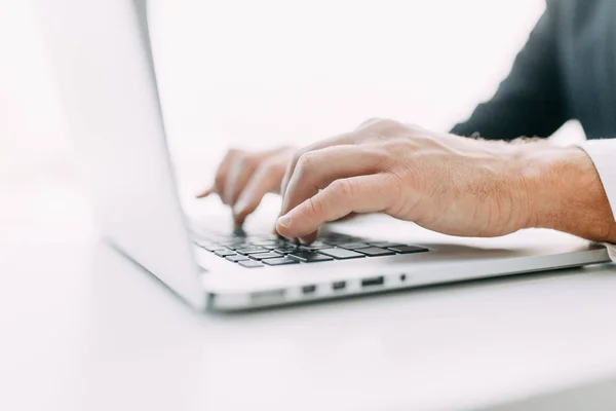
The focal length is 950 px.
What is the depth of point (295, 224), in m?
0.518
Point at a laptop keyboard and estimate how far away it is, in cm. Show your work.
Position in the image: (298, 253)
Edge pixels: (195, 243), (427, 249)
Span in pixels = sqrt((427 - 195)^2 + (249 - 243)^2) = 232 px
Physical span ≈ 13.0 cm
Depth = focal length * physical span / span in pixels = 950 * 13.0 / 232 = 53.2 cm
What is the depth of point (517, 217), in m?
0.538
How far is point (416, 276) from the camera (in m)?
0.465
